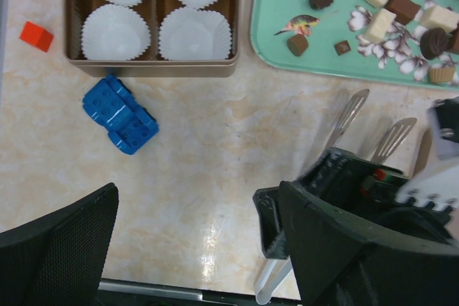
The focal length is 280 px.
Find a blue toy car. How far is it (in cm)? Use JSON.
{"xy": [111, 108], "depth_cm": 32.6}
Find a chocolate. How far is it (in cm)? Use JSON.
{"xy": [435, 41], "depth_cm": 32.8}
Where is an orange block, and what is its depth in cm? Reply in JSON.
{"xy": [35, 36], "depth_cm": 34.1}
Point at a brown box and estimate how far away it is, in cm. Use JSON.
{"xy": [149, 65], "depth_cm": 31.4}
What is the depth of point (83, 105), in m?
0.34
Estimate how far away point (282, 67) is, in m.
0.34
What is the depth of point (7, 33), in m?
0.37
